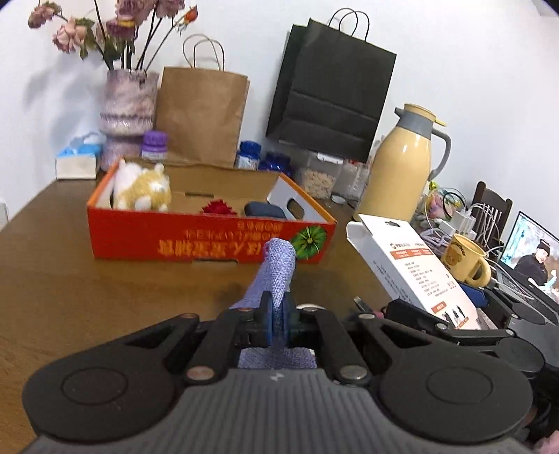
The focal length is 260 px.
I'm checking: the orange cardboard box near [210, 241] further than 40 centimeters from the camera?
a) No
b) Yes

a

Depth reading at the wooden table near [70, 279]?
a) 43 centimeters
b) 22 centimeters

b

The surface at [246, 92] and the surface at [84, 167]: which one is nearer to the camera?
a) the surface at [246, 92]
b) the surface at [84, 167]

b

